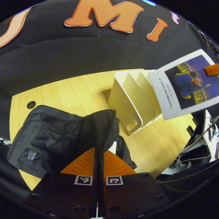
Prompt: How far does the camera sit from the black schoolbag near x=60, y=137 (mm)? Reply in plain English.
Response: 321 mm or so.

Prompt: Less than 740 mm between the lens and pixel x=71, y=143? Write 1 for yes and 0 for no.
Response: 1

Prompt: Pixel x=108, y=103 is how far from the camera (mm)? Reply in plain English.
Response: Somewhere near 531 mm.

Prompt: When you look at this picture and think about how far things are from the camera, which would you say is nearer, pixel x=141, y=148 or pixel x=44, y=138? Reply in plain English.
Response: The closer one is pixel x=44, y=138.

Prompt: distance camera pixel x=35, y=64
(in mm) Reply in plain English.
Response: It's about 325 mm away.

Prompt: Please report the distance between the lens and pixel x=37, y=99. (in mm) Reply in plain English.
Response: Pixel x=37, y=99 sits about 441 mm away.

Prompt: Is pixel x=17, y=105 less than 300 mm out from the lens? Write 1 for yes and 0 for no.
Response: 0

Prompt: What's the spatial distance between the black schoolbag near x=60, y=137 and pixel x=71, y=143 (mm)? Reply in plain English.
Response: Just about 51 mm.

